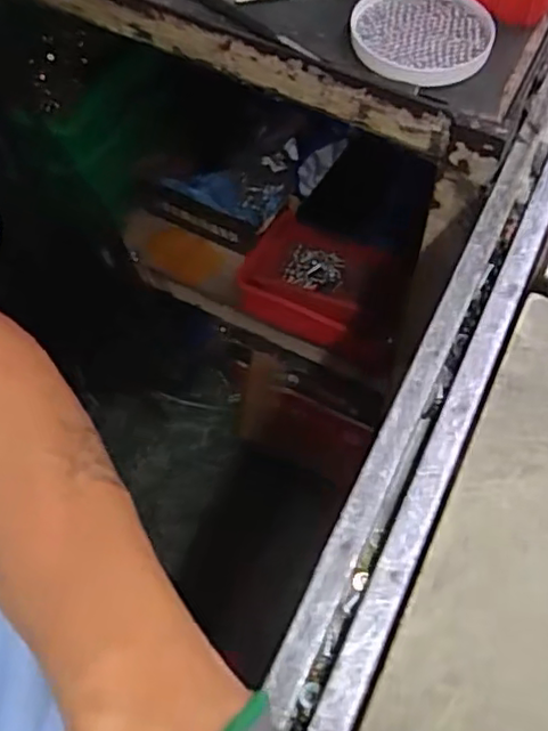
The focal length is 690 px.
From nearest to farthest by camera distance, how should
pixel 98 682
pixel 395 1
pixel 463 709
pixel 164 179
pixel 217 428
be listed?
pixel 98 682
pixel 463 709
pixel 395 1
pixel 164 179
pixel 217 428

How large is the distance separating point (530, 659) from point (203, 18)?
17.05 inches

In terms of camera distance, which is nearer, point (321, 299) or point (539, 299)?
point (539, 299)

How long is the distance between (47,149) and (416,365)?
1.571ft

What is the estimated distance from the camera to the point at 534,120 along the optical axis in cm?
43.4

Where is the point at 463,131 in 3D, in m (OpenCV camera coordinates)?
(0.122, -0.151, 0.419)

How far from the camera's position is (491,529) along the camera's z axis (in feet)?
1.078

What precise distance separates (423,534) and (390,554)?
18 millimetres

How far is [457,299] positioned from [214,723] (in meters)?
0.240

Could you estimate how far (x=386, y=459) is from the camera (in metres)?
0.347

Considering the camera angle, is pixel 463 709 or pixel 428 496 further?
pixel 428 496

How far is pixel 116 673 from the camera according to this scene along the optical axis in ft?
0.779

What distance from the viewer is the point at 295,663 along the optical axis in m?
0.314

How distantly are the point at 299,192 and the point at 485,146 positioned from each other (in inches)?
16.16

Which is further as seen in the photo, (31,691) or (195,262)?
(195,262)

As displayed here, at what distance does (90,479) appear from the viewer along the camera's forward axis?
29.8 cm

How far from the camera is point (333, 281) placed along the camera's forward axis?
0.804 meters

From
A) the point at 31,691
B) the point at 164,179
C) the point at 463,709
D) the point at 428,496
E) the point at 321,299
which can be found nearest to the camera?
the point at 463,709

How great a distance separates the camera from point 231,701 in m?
0.242

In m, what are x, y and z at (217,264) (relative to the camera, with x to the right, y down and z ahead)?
(-0.071, -0.130, 0.870)

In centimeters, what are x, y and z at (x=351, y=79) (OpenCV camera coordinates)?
(5.2, -19.2, 43.8)

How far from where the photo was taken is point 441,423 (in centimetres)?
35.3

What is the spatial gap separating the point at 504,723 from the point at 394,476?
0.110m
